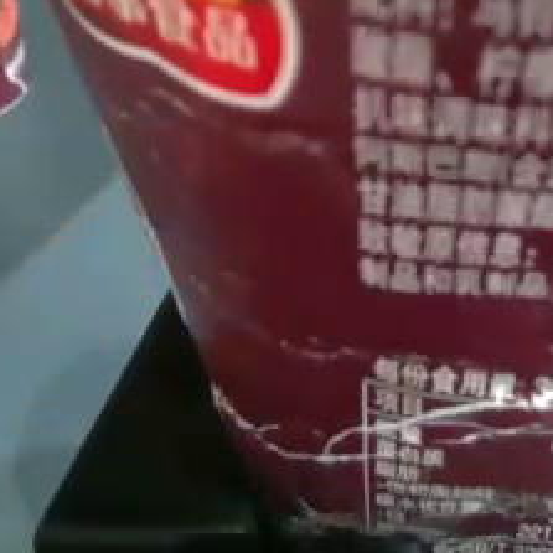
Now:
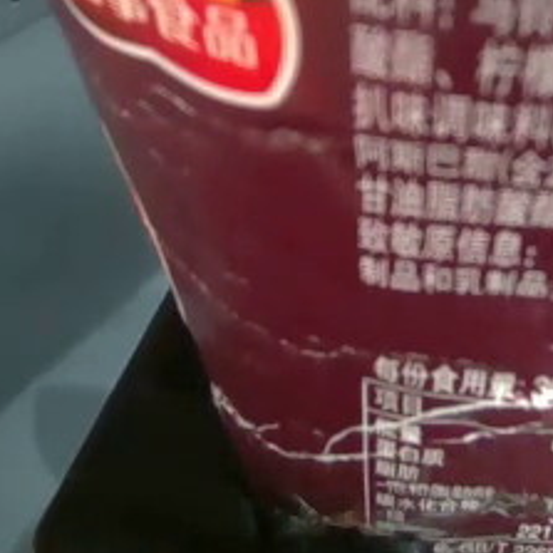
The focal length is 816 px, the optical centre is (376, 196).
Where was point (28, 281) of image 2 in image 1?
out of view
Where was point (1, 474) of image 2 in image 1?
out of view
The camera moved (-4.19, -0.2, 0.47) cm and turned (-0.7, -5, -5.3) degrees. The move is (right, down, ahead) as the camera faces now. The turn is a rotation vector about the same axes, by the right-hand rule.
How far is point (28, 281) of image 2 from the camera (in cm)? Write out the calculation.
Match in image 1: out of view, so can't triangulate
Depth ≈ 27.8 cm
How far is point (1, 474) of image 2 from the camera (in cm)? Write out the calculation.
Match in image 1: out of view, so can't triangulate
Depth ≈ 23.0 cm
